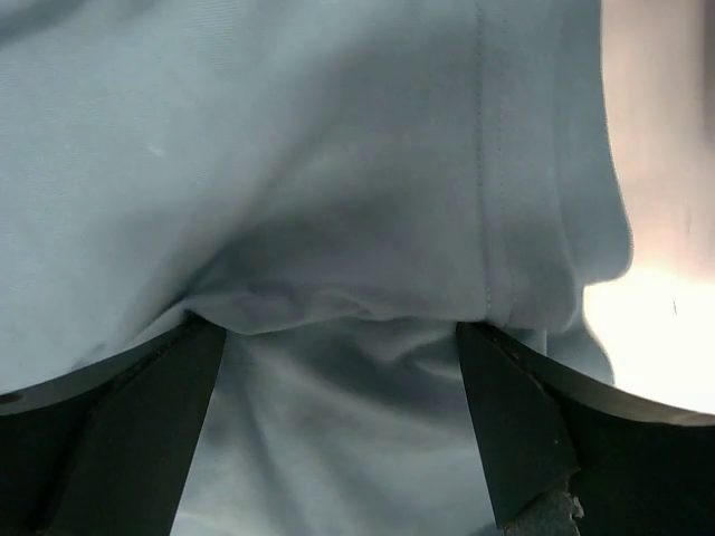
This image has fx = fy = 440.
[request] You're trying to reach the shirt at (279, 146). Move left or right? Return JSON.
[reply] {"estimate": "left"}
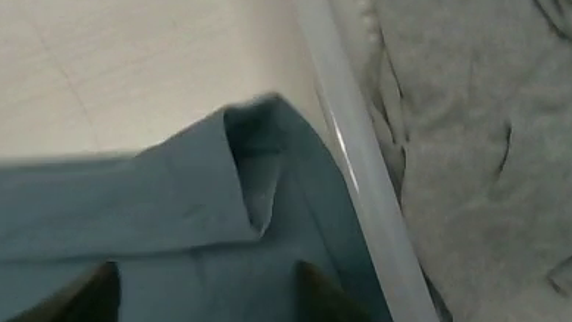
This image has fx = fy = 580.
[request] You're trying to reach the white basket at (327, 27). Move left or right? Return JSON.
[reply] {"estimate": "right"}
